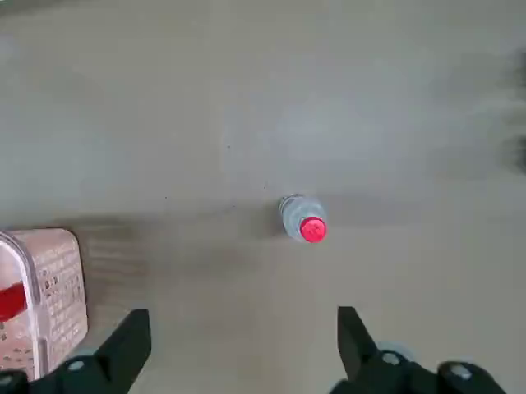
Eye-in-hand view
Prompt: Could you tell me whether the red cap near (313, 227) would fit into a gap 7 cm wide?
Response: Yes

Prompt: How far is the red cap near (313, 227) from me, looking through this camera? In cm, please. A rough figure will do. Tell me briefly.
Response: Its depth is about 39 cm.

